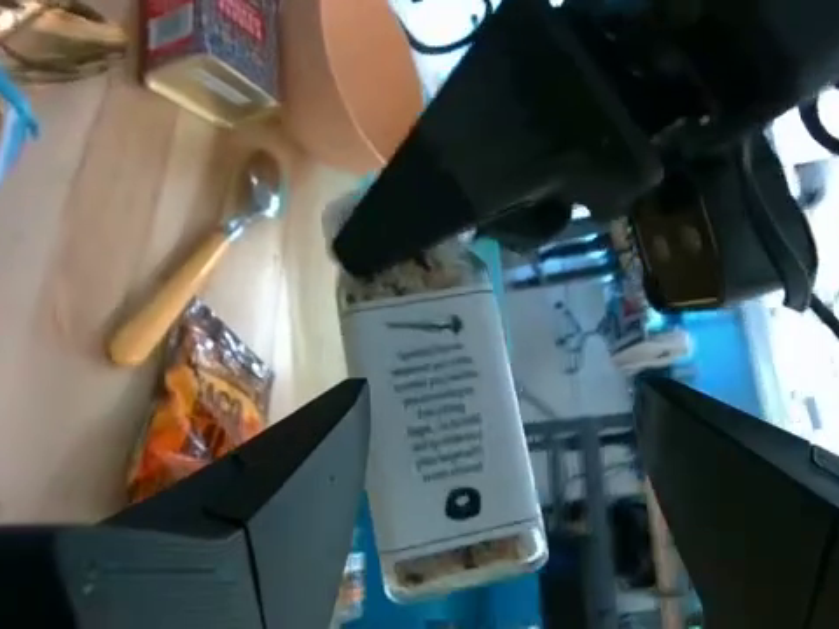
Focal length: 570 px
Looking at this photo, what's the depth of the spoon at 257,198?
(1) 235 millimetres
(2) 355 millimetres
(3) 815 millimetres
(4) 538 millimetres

(2) 355 millimetres

